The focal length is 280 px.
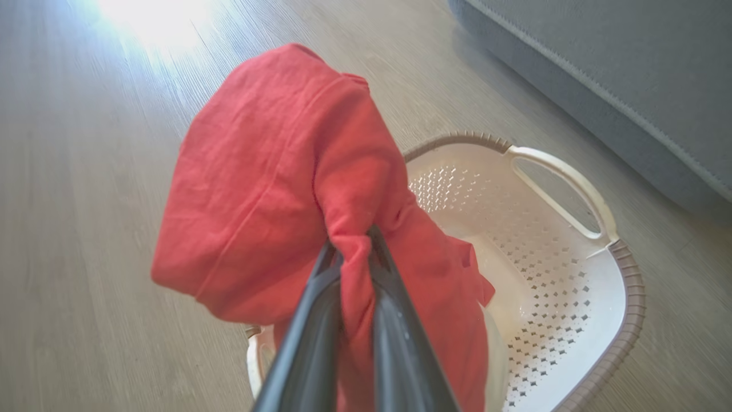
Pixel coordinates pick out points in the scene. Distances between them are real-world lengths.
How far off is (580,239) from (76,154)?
0.866 m

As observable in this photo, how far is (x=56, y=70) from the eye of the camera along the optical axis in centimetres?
69.9

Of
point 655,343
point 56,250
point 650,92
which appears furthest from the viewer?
point 56,250

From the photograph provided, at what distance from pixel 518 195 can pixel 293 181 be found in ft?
0.880

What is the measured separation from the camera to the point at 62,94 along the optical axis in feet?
2.132

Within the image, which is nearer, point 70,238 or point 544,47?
point 544,47

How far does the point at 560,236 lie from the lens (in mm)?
267

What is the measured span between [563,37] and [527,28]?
0.050 meters

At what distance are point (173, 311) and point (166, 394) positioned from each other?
108mm

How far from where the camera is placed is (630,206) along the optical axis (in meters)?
0.375

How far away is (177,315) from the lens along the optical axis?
402 mm

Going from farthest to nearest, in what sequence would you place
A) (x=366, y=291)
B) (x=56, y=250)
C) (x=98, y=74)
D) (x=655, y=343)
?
1. (x=98, y=74)
2. (x=56, y=250)
3. (x=655, y=343)
4. (x=366, y=291)

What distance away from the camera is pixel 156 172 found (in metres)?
0.509

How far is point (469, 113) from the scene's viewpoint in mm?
469

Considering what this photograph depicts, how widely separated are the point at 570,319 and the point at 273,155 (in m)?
0.308

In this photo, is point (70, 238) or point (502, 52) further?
point (70, 238)

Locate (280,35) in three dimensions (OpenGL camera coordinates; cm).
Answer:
(-18.2, 35.5, -60.8)

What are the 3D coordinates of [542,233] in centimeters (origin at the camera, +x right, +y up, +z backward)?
(18.5, -3.7, -28.7)

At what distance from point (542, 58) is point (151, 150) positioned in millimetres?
673

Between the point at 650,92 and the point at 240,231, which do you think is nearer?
the point at 240,231

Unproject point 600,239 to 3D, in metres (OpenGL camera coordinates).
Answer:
(0.197, -0.035, -0.226)

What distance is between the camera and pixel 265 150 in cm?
9.4

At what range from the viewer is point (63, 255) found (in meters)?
0.471
